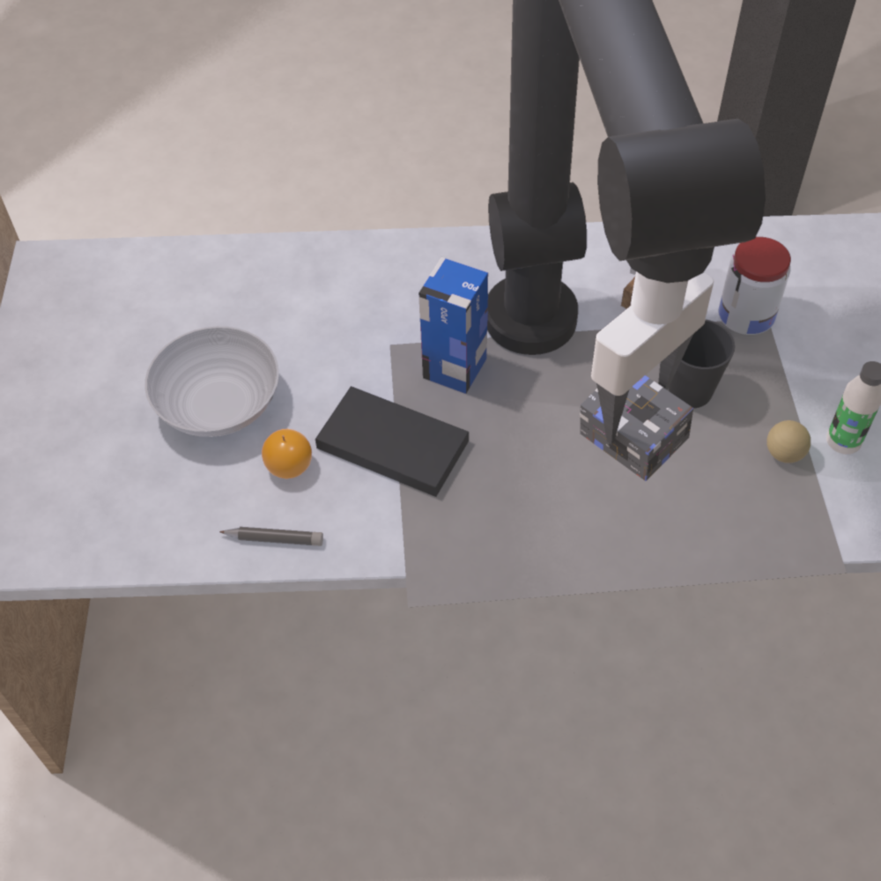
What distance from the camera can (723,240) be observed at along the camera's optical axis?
1.01m

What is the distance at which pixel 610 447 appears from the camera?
1271 millimetres

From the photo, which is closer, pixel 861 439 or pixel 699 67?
pixel 861 439

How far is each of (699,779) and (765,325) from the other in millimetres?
776

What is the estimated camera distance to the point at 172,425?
161.2cm

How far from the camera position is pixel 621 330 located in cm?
112.0

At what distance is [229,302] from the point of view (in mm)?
1815

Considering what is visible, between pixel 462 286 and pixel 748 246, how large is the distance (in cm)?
42.0

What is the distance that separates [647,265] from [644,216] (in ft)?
0.27

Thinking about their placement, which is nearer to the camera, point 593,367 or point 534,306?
point 593,367

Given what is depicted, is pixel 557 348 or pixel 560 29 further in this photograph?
pixel 557 348

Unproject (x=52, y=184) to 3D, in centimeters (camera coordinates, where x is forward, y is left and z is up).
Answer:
(286.9, 91.6, 60.4)

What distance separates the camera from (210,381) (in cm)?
172.4

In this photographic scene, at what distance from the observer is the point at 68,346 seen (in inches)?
69.73

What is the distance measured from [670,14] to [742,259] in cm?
176.7

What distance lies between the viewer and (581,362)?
173.6 centimetres

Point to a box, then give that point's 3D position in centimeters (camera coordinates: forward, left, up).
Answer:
[640,427], at (123.6, -20.4, 1.3)

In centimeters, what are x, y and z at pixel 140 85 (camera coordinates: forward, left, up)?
(307.2, 75.8, 89.6)
